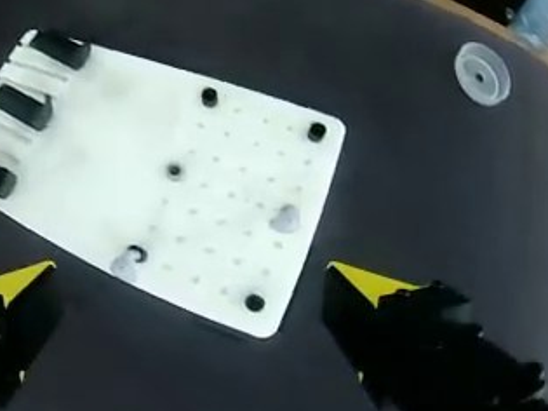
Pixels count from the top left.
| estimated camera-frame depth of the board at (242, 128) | 255 millimetres. |
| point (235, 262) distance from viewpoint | 233 millimetres. |
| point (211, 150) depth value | 249 millimetres. |
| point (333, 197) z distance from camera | 256 millimetres. |
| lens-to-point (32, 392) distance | 200 millimetres. |
